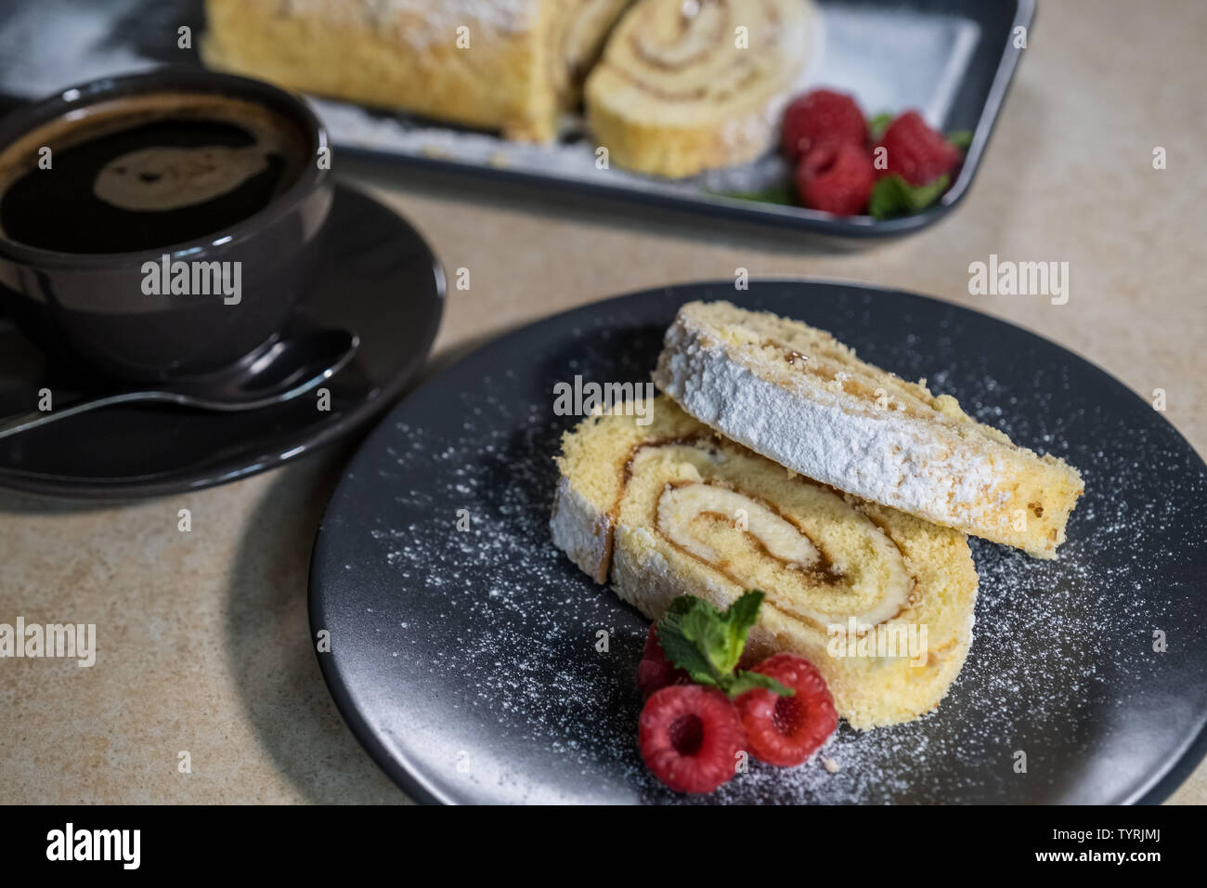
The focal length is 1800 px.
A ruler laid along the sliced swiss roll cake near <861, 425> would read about 9 cm.
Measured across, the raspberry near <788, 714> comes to 2 cm.
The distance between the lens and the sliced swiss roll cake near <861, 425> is 37 cm.
